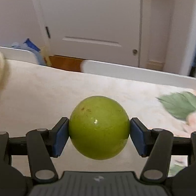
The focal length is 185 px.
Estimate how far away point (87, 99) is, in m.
0.13
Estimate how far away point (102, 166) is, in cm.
21.5
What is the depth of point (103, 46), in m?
1.39
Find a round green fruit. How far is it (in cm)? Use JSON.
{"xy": [99, 127], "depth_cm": 11.7}
